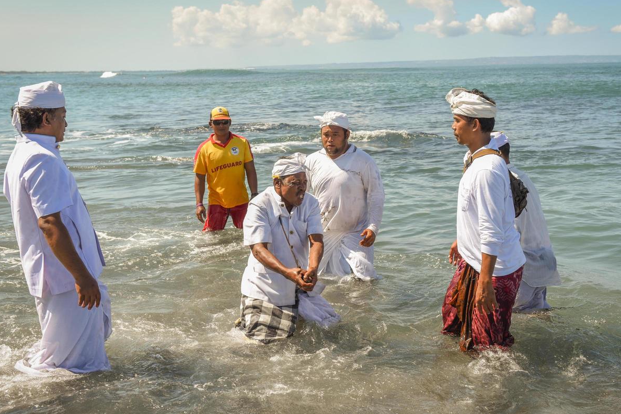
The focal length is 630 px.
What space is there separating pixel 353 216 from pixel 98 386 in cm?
296

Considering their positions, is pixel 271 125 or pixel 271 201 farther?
pixel 271 125

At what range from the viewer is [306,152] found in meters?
17.4

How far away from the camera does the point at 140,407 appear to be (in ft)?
13.1

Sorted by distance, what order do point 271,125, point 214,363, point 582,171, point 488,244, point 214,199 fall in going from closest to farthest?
point 488,244, point 214,363, point 214,199, point 582,171, point 271,125

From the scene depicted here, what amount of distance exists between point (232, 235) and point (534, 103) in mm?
26830

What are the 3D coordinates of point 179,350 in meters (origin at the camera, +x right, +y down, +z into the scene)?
(-1.03, 1.13, 4.98)

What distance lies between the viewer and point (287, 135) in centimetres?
2115

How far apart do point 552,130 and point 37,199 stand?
19.1 m

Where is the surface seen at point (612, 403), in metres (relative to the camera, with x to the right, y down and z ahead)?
(1.97, 1.28, 4.01)

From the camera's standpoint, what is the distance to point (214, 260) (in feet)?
25.4

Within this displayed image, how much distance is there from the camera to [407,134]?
1962 cm

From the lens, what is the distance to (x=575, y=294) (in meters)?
6.22

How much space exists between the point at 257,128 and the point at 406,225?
14770 mm

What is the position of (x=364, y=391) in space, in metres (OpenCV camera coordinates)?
(0.36, 1.25, 4.21)

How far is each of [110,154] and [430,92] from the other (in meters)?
32.0

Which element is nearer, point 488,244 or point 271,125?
point 488,244

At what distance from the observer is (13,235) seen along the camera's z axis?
893cm

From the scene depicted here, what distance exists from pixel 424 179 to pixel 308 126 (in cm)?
1144

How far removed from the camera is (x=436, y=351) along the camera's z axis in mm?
4870

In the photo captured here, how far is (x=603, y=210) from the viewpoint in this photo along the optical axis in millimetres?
9478

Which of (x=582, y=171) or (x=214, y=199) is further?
(x=582, y=171)

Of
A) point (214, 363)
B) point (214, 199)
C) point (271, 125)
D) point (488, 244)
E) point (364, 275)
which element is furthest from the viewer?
point (271, 125)
